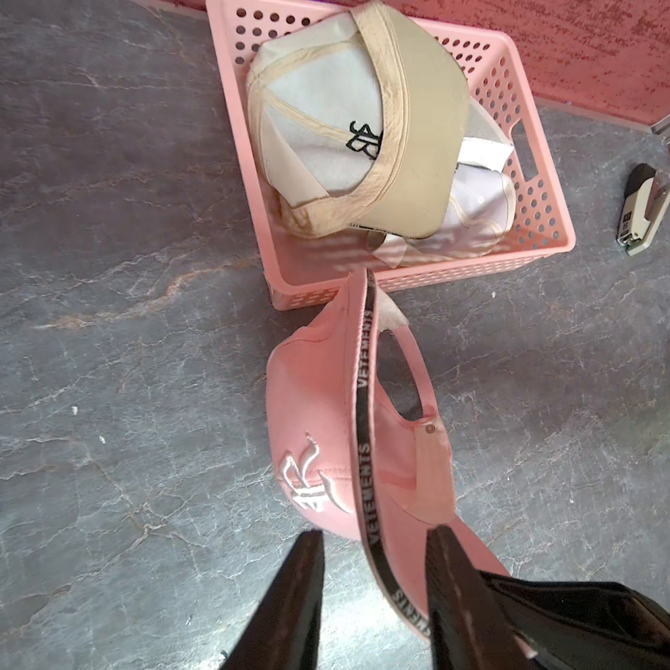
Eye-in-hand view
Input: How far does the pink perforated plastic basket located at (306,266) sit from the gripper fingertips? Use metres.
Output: 0.312 m
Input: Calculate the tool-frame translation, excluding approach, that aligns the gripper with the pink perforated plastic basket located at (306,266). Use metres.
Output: 0.068 m left, then 0.027 m down
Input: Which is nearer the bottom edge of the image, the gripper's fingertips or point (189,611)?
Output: point (189,611)
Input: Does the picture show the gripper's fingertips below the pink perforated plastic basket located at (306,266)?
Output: yes
